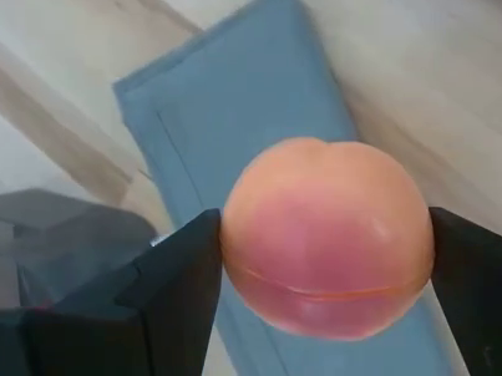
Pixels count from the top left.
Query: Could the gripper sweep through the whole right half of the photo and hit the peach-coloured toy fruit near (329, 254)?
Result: yes
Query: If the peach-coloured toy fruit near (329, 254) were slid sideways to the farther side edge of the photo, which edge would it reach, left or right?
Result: left
